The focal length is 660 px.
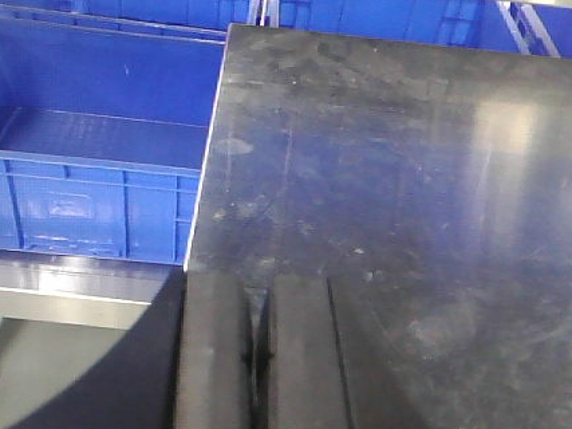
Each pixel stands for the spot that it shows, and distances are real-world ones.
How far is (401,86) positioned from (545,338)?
0.755 feet

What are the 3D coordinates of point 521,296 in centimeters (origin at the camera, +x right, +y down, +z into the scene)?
(12.4, 4.3, 36.8)

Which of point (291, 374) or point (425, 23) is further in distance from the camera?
point (425, 23)

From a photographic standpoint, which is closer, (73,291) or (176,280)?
(176,280)

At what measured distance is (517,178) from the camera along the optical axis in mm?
442

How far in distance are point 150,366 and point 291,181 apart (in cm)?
33.1

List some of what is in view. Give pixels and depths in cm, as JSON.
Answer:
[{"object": "blue crate", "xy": [51, 142], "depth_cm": 105.5}]

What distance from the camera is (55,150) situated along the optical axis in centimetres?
104.2

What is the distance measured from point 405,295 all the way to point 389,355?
1.65 inches

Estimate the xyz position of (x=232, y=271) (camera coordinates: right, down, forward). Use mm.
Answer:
(-29, 30, 350)

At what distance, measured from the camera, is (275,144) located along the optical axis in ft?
1.446

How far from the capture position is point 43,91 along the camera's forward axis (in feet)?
3.579

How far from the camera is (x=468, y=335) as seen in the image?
34.4 centimetres

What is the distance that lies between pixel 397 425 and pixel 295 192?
0.329 meters

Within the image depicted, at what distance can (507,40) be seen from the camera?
1061mm

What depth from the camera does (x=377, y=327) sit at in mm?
338

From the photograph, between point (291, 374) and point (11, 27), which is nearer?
point (291, 374)

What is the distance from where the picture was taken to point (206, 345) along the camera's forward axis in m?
0.099
